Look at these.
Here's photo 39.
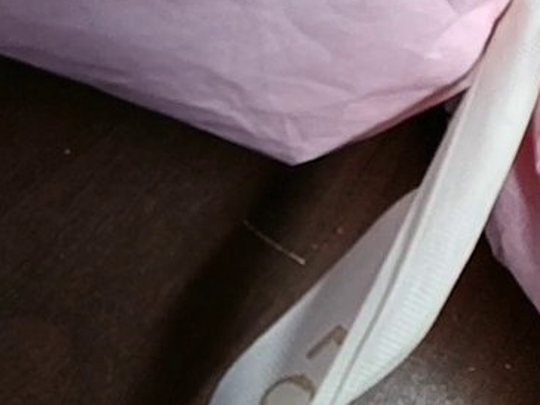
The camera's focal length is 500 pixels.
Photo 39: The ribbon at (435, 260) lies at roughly 3.0 in from the camera.
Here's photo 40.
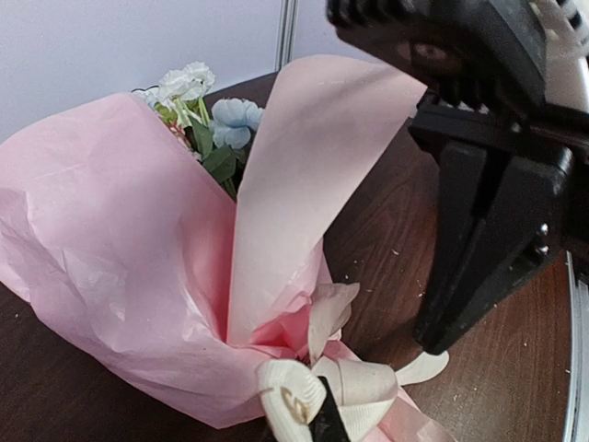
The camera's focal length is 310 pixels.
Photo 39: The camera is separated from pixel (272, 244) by 4.7 in.
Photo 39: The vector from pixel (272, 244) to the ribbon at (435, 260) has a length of 2.0 in.
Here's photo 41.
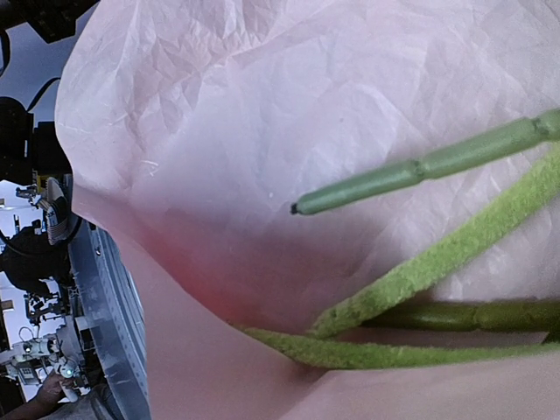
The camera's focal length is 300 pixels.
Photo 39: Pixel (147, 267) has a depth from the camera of 4.4 in.
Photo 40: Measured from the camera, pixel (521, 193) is 3.2 in away.
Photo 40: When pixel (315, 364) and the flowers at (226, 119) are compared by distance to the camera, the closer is pixel (315, 364).
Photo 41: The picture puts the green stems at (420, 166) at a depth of 2.5 in.
